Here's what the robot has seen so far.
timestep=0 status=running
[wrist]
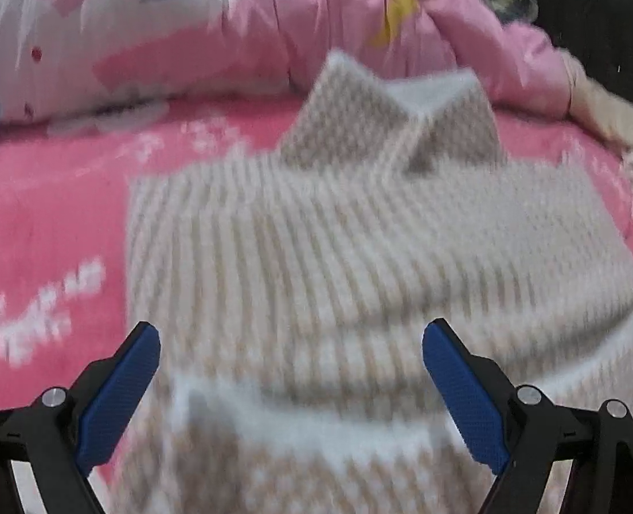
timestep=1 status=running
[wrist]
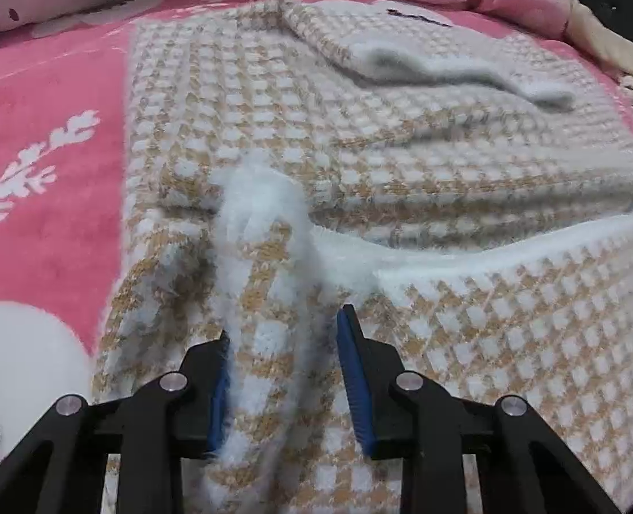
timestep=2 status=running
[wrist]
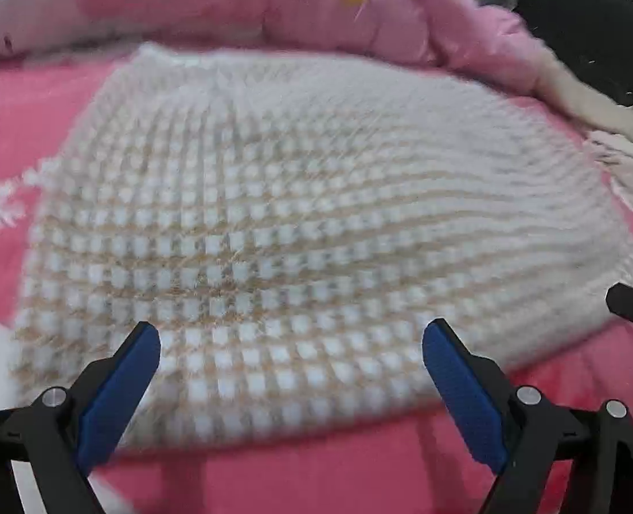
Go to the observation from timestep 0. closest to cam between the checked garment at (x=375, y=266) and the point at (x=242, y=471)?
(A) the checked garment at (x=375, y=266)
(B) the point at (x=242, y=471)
(B) the point at (x=242, y=471)
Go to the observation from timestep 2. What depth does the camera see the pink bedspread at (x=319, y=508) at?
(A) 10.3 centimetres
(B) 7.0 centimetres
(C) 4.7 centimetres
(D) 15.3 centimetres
(A) 10.3 centimetres
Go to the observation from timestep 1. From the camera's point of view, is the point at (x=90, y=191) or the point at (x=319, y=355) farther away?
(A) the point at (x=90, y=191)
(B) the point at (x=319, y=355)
(A) the point at (x=90, y=191)
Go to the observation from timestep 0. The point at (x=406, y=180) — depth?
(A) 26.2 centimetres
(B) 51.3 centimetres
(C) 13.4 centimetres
(A) 26.2 centimetres
